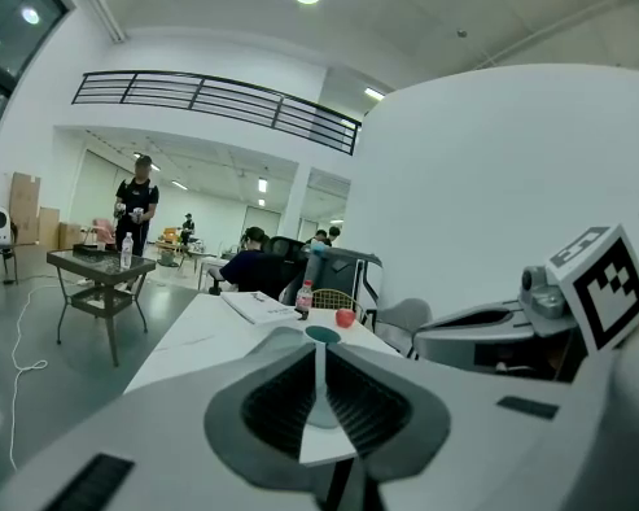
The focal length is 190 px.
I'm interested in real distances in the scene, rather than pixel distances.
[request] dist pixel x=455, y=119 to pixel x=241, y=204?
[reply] 539.2 cm
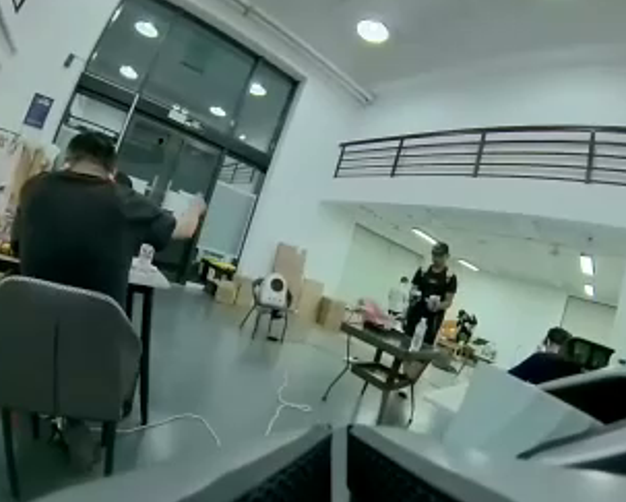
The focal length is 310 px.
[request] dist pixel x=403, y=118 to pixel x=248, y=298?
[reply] 430.3 cm
